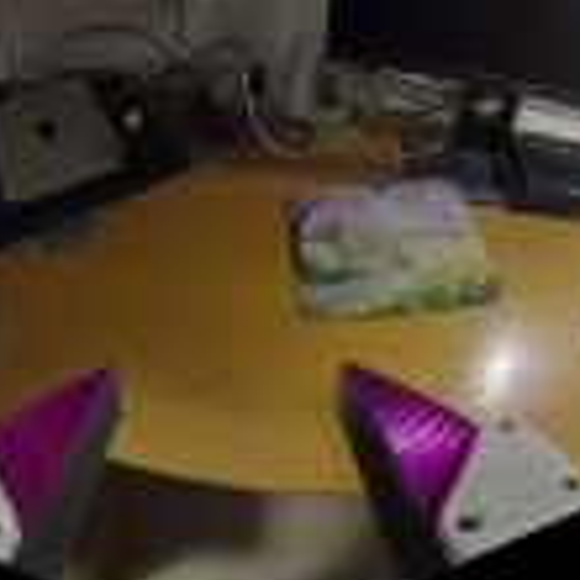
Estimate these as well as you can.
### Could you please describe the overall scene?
The photograph looks over a wooden desk with a curved front edge, on which a mat printed with pink blossoms and yellow flowers is lying. A silver device with a dark logo is at the left, part of a black monitor is at the upper right, and several cables run along the back. Two gripper fingers with ridged magenta inner surfaces extend into the foreground.

### Need depth of the wooden desk @ (171, 324) from the camera. Give it in mm.
Somewhere near 500 mm.

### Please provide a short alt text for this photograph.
A robotic gripper with magenta-lined fingers faces a curved wooden desk holding electronic equipment and a mat with a floral landscape.

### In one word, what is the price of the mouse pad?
Unknown

### What is the depth value of the spot at pixel (7, 23)? Give it in mm.
I'd say 681 mm.

